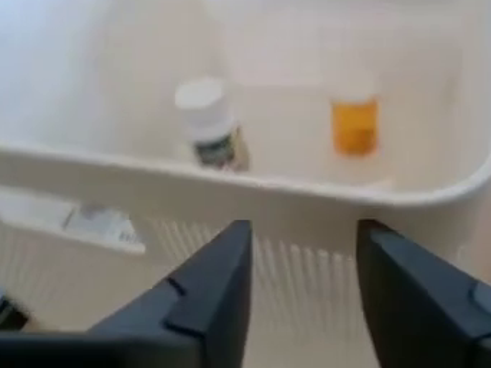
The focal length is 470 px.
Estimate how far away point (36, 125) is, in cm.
33.3
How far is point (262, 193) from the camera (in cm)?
11.8
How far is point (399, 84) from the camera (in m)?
0.458
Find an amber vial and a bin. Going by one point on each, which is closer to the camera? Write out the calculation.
Amber vial: at (353, 115), depth ≈ 39.7 cm
Bin: at (0, 120), depth ≈ 30.5 cm
Depths: 30.5 < 39.7
Closer to the camera: bin
